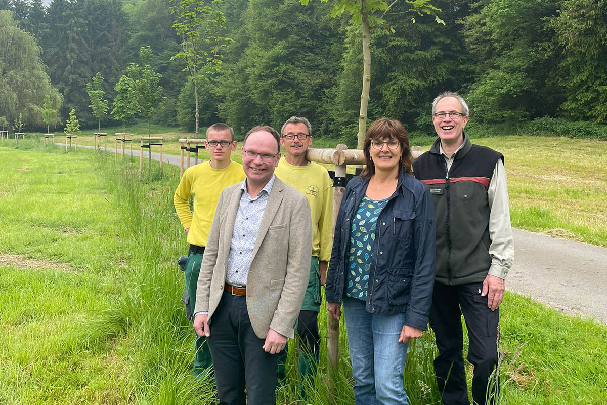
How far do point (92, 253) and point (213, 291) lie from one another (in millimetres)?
4999

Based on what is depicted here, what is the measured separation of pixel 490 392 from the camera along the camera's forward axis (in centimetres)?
241

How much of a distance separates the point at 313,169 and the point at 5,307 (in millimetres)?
3555

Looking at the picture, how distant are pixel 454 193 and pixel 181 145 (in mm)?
8831

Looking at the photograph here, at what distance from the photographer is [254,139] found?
2.50 m

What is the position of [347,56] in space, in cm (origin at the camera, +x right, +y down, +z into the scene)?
(340, -1121, 3603)

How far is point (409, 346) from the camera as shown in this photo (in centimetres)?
288

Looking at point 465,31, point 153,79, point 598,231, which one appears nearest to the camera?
point 598,231

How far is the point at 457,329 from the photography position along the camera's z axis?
299 cm

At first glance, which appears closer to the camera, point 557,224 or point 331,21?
point 557,224

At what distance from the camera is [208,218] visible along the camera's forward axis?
3645 millimetres

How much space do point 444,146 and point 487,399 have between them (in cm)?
148

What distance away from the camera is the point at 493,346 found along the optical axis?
2666mm

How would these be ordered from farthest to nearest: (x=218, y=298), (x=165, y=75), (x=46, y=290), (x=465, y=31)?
(x=165, y=75) > (x=465, y=31) > (x=46, y=290) > (x=218, y=298)

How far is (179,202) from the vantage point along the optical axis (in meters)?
4.28

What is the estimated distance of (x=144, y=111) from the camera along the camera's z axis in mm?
22359

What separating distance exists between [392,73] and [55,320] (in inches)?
1426

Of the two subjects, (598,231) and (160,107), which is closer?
(598,231)

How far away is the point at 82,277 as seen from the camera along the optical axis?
569cm

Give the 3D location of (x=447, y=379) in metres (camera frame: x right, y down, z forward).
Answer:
(0.90, 1.10, 2.92)

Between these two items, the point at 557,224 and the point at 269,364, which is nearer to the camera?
the point at 269,364

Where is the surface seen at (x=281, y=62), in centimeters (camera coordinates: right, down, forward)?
(-209, -1336, 4462)

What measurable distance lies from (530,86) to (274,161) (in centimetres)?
3431
